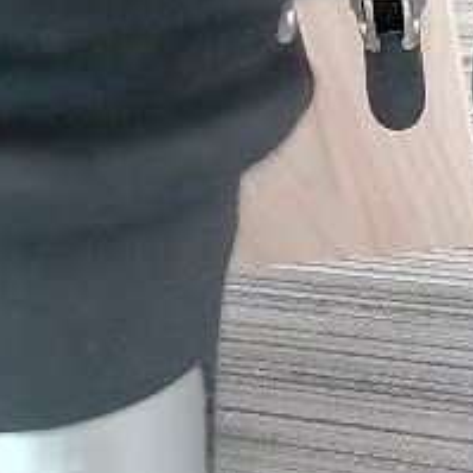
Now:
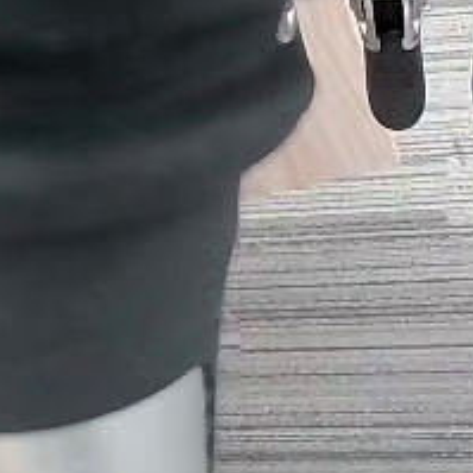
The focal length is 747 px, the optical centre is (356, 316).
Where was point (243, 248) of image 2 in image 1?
[311, 301]
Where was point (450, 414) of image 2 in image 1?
out of view
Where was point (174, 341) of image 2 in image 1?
on the gripper
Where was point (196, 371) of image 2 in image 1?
on the gripper
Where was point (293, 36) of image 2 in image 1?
on the gripper
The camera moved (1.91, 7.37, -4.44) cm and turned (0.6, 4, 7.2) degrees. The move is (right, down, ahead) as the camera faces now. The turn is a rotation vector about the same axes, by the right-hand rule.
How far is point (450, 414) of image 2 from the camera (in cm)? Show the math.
Same point in image 1: out of view, so can't triangulate
Depth by eye ~ 62.4 cm
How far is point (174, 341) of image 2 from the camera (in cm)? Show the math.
Same point in image 1: it moves with the camera, so can't triangulate
Depth by eye ~ 6.4 cm
